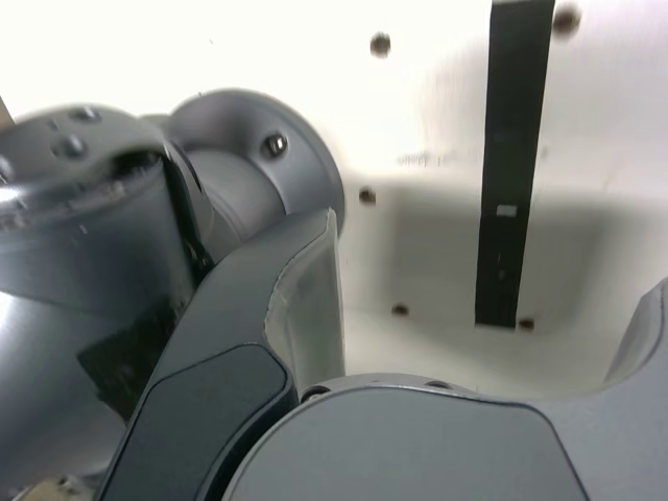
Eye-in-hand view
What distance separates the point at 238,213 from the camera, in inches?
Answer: The point at 238,213 sits about 6.4 inches away.
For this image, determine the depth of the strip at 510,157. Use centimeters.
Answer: Approximately 16.6 centimeters.
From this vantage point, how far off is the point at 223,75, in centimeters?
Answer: The camera is 18.9 centimeters from the point at 223,75.
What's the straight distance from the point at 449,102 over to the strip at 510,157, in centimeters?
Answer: 3.4 centimeters
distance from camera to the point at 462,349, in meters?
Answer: The depth is 0.229 meters.
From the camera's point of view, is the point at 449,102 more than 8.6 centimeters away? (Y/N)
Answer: Y
